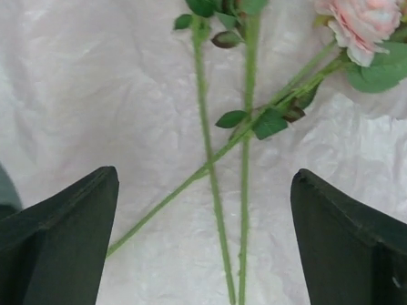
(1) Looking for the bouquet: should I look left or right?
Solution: right
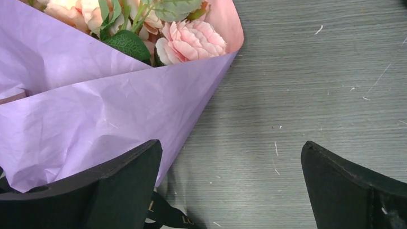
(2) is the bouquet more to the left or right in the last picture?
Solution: left
